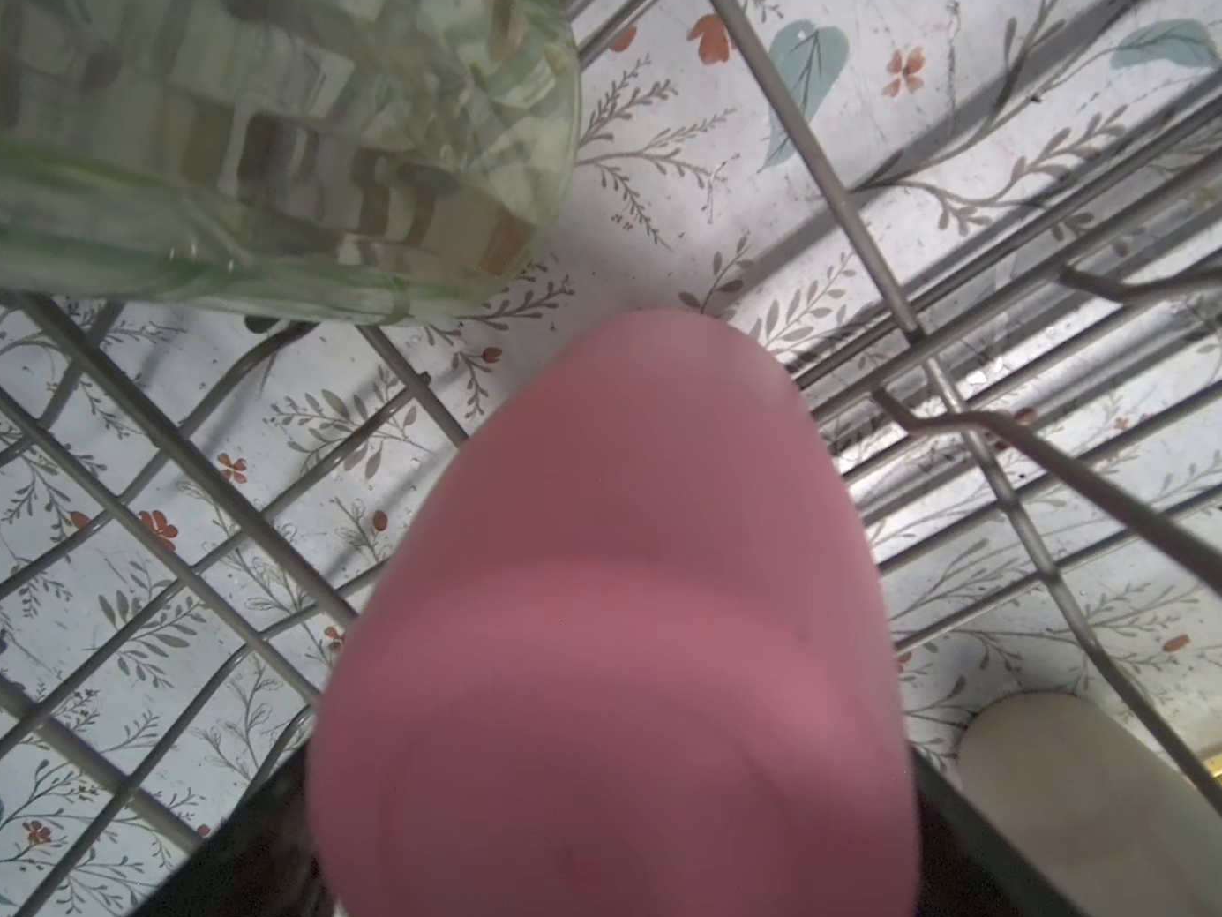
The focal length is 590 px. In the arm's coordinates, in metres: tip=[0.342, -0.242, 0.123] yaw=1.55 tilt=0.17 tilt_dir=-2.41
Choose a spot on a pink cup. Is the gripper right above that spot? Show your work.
Pink cup: at (498, 749)
Spot straight below the gripper: (634, 455)
Offset right in the image: about -0.006 m
Offset up in the image: about 0.034 m (measured parallel to the ground, though from here the point appears below the landing spot)
Image right, in the arm's axes = (cos(yaw), sin(yaw)) = (cos(1.55), sin(1.55)) = (0.021, 1.000)
Image up, in the arm's axes = (-sin(yaw), cos(yaw)) = (-1.000, 0.021)
Move = offset right * image right + offset up * image up = -0.006 * (0.021, 1.000) + 0.034 * (-1.000, 0.021) = (-0.034, -0.005) m
Target = tip + move = (0.342, -0.242) + (-0.034, -0.005) = (0.308, -0.247) m
Distance to move = sqrt((-0.034)^2 + (-0.005)^2) = 0.034 m
Lined up (within 0.02 m)? 0.034 >= 0.02, so no
